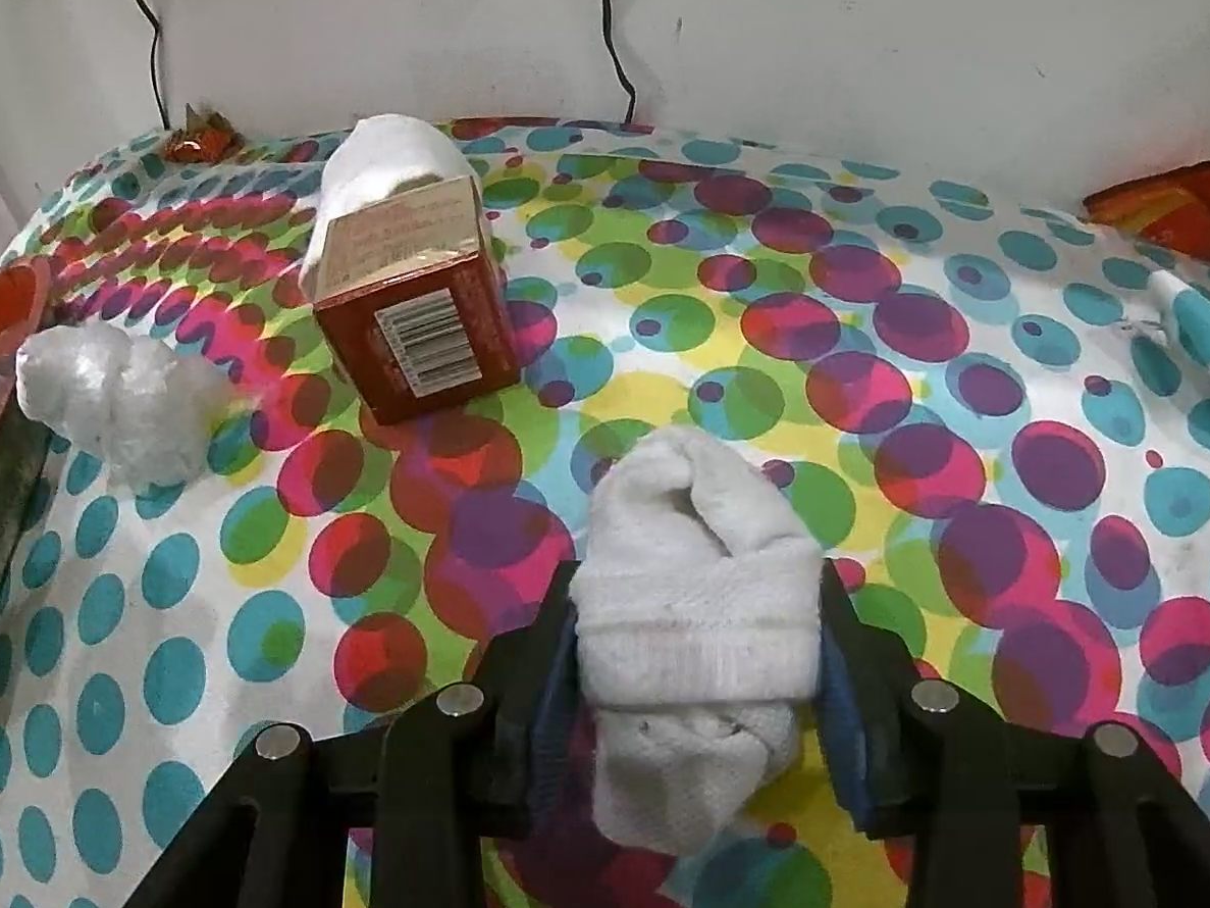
If this photo were printed on thin paper and viewed from the printed side, on which side would the dotted cloth at pixel (957, 379) be: right or left?
Right.

Viewed in portrait after a clockwise quarter-turn, does the dotted cloth at pixel (957, 379) lie toward the top or bottom?
Bottom.

